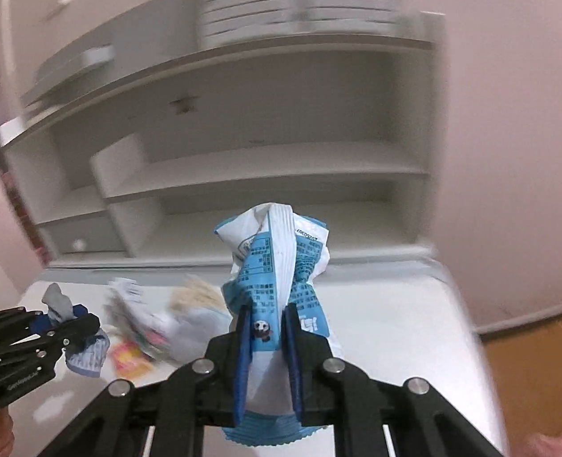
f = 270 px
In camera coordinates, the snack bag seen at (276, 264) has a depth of 122 millimeters.
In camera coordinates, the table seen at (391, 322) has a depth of 283 millimeters.
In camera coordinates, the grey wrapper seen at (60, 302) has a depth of 159 millimeters.
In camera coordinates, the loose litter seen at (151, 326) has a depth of 253 millimeters.
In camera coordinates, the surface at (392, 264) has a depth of 362 millimeters.
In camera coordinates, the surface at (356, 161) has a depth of 360 millimeters.
